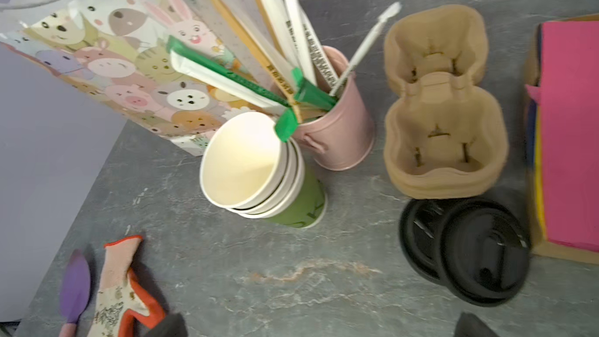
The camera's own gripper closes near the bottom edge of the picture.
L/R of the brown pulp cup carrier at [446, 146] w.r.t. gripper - right
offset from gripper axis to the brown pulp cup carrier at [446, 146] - right 5.4 inches / down 1.4 inches
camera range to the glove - 16.2 inches
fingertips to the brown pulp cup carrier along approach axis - 9.1 inches
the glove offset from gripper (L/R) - left 10.5 inches
